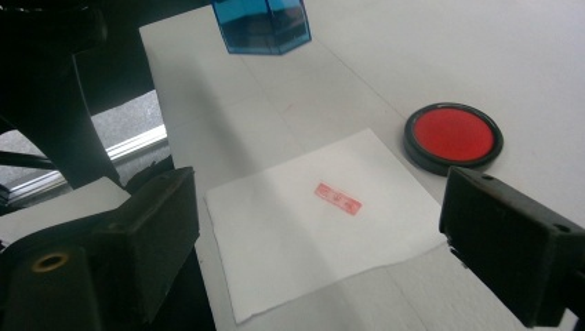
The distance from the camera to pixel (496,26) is 322 millimetres.
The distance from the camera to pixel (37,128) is 357 millimetres.
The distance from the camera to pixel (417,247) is 191 millimetres.
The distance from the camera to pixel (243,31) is 153 millimetres.
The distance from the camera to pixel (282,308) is 181 millimetres.
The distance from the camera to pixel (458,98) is 266 millimetres.
